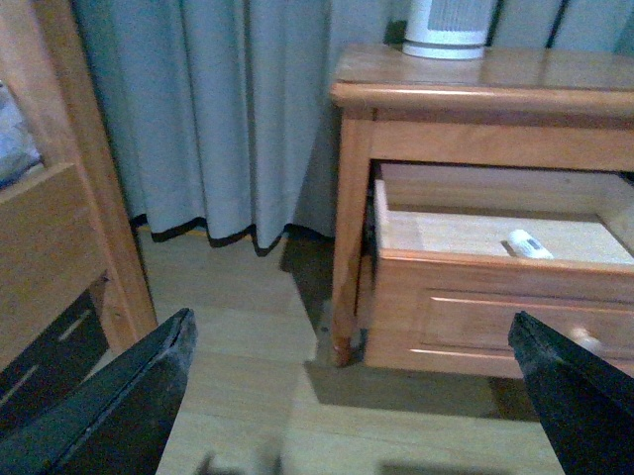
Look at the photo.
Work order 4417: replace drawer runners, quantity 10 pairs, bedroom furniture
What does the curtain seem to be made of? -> It seems to be made of fabric.
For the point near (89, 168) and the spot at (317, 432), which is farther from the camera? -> spot at (317, 432)
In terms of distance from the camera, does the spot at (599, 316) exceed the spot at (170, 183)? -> no
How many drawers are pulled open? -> One
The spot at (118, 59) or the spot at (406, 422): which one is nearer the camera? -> spot at (406, 422)
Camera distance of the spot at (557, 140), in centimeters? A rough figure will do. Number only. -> 46
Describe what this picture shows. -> A room with a wooden cabinet whose open drawer holds a small white item, a blue-grey curtain behind it, a wooden frame on the left and dark gripper fingers at the bottom.
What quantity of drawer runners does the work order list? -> 10 pairs
